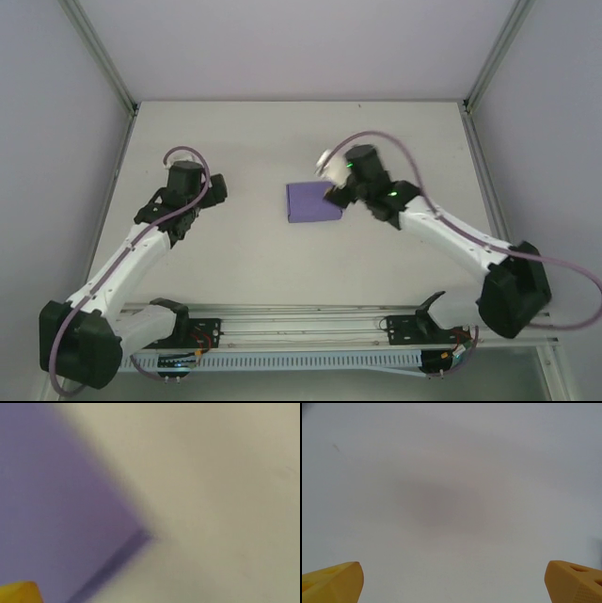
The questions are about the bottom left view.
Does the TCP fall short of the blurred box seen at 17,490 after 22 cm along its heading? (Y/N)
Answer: N
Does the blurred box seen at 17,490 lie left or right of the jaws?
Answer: Left.
